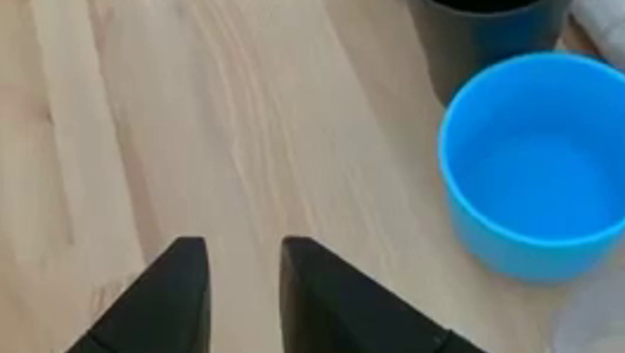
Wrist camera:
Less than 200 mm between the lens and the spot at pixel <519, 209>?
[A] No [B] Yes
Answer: A
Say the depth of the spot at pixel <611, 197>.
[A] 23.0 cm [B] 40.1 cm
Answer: B
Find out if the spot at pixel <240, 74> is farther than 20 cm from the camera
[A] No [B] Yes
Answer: B
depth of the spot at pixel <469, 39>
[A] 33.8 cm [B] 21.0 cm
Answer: A
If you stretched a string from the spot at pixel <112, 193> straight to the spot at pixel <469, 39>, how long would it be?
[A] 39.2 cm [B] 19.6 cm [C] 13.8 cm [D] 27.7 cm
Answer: D
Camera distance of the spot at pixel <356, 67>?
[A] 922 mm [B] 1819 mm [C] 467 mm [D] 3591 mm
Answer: C
